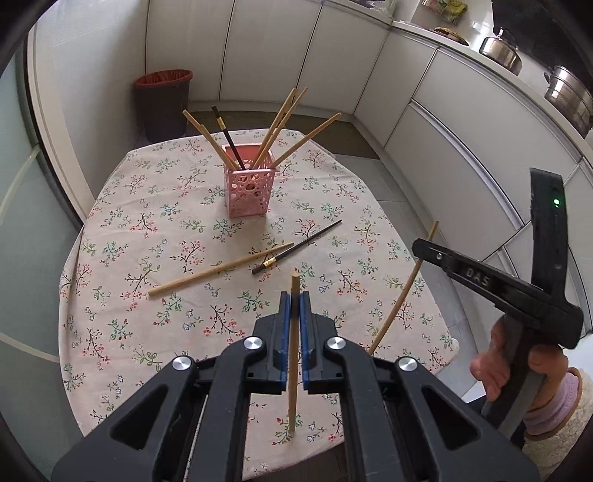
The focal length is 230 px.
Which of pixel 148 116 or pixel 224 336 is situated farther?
pixel 148 116

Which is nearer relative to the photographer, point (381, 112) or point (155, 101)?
point (155, 101)

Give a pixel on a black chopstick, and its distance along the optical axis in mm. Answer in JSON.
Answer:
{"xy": [296, 247], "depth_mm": 370}

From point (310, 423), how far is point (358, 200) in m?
0.429

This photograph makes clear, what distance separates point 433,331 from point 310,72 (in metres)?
1.241

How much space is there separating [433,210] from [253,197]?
31.35 inches

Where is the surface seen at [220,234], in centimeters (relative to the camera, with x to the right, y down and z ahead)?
(-12.1, -1.3, 35.1)

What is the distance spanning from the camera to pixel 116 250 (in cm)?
28.4

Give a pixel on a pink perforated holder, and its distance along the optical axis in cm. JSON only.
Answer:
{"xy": [249, 191], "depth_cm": 34.1}

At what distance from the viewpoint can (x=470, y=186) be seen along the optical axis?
62.6 centimetres

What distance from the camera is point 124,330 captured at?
228 millimetres

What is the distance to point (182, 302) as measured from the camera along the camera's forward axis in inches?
10.90

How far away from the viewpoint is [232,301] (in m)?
0.298

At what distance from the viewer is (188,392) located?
0.057 meters

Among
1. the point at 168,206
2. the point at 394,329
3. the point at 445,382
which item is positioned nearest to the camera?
the point at 394,329

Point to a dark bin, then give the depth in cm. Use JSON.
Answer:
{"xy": [163, 104], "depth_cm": 67.1}

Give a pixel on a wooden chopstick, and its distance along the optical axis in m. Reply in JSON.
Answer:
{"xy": [294, 356], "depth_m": 0.124}

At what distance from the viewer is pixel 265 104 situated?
109.4cm

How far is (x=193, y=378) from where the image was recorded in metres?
0.063

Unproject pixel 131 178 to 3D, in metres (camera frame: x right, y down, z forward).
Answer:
(-0.340, -0.134, 0.369)

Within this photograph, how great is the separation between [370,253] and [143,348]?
39.9cm
